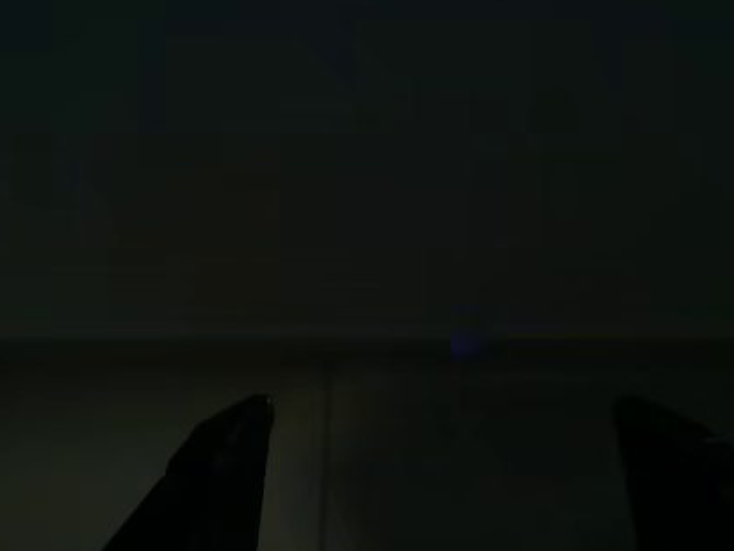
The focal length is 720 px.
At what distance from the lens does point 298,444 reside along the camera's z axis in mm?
669

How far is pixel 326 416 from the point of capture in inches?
26.62

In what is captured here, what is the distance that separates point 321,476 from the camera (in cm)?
65.6

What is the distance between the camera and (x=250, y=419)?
0.322 ft
